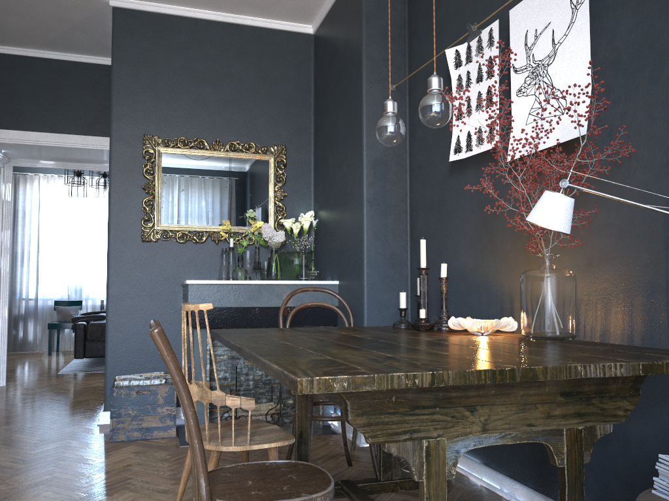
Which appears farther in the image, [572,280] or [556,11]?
[556,11]

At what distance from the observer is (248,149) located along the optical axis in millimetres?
4394

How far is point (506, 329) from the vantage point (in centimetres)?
212

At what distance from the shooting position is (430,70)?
3315mm

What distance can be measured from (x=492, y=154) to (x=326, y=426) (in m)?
2.42

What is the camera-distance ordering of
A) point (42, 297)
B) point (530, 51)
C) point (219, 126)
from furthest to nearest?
1. point (42, 297)
2. point (219, 126)
3. point (530, 51)

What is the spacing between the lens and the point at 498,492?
254cm

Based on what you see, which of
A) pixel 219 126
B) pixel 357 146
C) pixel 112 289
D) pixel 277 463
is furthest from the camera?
pixel 219 126

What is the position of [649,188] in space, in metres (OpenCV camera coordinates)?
(1.00, -0.23, 1.85)

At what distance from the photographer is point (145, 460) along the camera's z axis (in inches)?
121

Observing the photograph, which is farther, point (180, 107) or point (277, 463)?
point (180, 107)

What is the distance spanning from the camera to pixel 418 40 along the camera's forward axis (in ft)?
11.4

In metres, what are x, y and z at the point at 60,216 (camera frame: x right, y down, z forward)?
(-4.35, -0.68, 9.20)

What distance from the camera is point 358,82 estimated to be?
359 centimetres

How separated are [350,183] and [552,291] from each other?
2.03m

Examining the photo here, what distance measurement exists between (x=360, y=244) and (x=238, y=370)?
1442mm

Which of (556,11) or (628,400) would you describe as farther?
(556,11)

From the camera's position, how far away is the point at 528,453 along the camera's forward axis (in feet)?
7.92

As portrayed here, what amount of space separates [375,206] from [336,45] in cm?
131

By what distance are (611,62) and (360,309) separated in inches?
77.0

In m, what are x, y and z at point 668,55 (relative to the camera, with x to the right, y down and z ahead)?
(1.03, -0.63, 1.79)

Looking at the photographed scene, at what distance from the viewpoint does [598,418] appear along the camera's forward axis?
1.48 meters

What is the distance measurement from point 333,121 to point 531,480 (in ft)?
8.72
